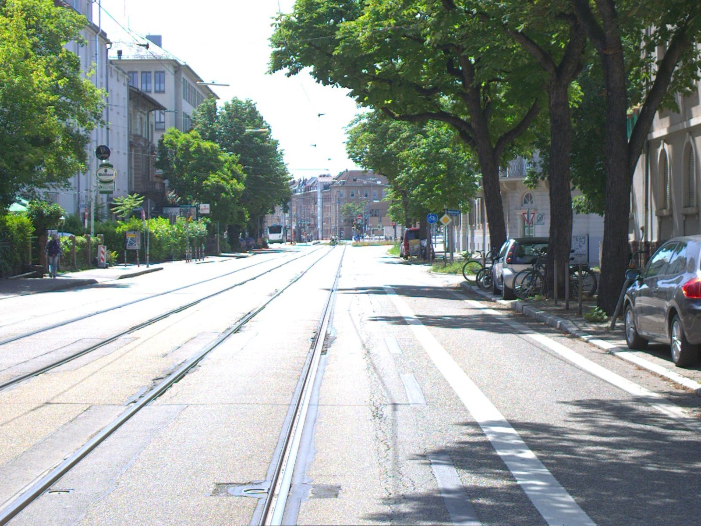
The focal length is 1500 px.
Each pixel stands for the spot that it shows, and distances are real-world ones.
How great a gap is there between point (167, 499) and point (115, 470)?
1.05m

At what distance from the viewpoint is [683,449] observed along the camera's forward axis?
10.8m

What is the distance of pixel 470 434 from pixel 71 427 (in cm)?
311

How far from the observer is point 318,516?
815 cm

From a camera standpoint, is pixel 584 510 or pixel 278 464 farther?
pixel 278 464

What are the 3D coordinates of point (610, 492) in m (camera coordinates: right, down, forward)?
(1.55, 1.36, 8.93)

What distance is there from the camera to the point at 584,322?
23.8 metres

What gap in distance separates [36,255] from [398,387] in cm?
4073

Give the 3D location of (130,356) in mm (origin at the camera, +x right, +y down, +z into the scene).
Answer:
(-2670, 1122, 18249)

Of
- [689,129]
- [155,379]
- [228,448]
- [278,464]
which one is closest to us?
[278,464]

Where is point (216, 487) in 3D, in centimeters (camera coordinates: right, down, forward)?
(-80, 132, 890)

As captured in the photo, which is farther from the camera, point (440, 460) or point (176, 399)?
point (176, 399)

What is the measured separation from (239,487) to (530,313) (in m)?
18.8

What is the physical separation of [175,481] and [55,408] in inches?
159

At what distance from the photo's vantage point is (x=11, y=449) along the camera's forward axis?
10590mm

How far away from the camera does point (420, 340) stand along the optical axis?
20.3m

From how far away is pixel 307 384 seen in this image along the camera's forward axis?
14.9 m

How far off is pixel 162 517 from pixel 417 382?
709 centimetres

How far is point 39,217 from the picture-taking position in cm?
5333

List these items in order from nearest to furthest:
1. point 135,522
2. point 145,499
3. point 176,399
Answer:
point 135,522 → point 145,499 → point 176,399

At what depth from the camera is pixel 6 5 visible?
45919mm

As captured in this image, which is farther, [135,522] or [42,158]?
[42,158]

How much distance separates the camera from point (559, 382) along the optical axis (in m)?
15.3
